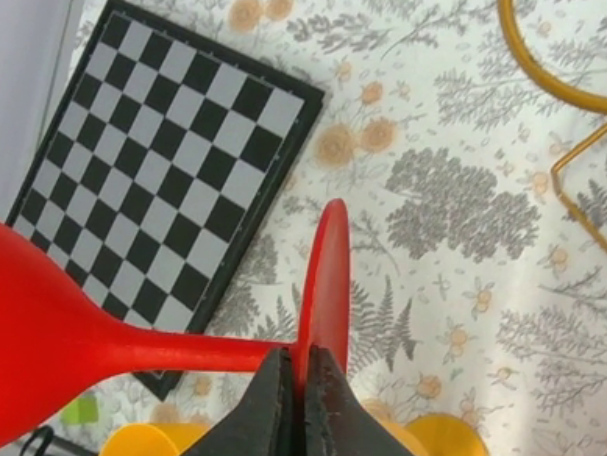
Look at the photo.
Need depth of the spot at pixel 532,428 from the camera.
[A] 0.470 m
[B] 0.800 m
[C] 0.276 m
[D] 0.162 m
[A] 0.470 m
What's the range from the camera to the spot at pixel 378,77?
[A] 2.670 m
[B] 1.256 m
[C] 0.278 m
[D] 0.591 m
[D] 0.591 m
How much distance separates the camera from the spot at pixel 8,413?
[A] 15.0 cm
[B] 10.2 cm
[A] 15.0 cm
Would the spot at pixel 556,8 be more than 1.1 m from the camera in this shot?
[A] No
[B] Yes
[A] No
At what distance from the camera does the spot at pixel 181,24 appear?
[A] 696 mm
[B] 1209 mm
[A] 696 mm
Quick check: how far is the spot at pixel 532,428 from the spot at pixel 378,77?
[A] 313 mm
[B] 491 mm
[A] 313 mm
